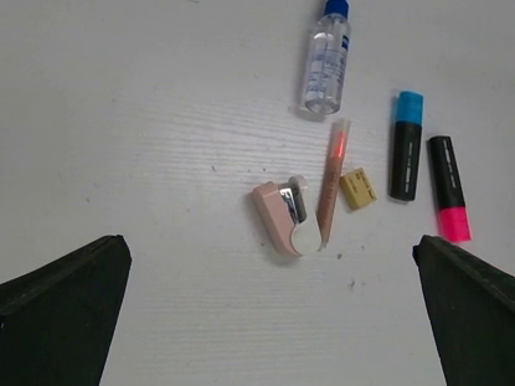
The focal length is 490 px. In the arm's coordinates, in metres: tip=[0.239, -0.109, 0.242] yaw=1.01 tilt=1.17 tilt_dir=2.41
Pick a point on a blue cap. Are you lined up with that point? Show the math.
Blue cap: at (410, 102)
Going straight down, the gripper lands at: (168, 286)
Error right in the image ≈ 0.213 m
Error up in the image ≈ 0.175 m
Image right, in the arm's axes = (cos(yaw), sin(yaw)) = (cos(1.01), sin(1.01)) = (0.532, 0.847)
Image up, in the arm's axes = (-sin(yaw), cos(yaw)) = (-0.847, 0.532)
Move = error right * image right + error up * image up = 0.213 * (0.532, 0.847) + 0.175 * (-0.847, 0.532) = (-0.035, 0.274) m
Target = tip + move = (0.239, -0.109) + (-0.035, 0.274) = (0.204, 0.165) m
Length of the move = sqrt((-0.035)^2 + 0.274^2) = 0.276 m
Lined up (within 0.02 m)? 0.276 >= 0.02, so no
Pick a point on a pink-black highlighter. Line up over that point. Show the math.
Pink-black highlighter: at (452, 210)
Going straight down, the gripper lands at: (168, 286)
Error right in the image ≈ 0.256 m
Error up in the image ≈ 0.075 m
Image right, in the arm's axes = (cos(yaw), sin(yaw)) = (cos(1.01), sin(1.01)) = (0.532, 0.847)
Image up, in the arm's axes = (-sin(yaw), cos(yaw)) = (-0.847, 0.532)
Move = error right * image right + error up * image up = 0.256 * (0.532, 0.847) + 0.075 * (-0.847, 0.532) = (0.073, 0.257) m
Target = tip + move = (0.239, -0.109) + (0.073, 0.257) = (0.312, 0.148) m
Length of the move = sqrt(0.073^2 + 0.257^2) = 0.267 m
Already lined up (within 0.02 m)? 0.267 >= 0.02, so no
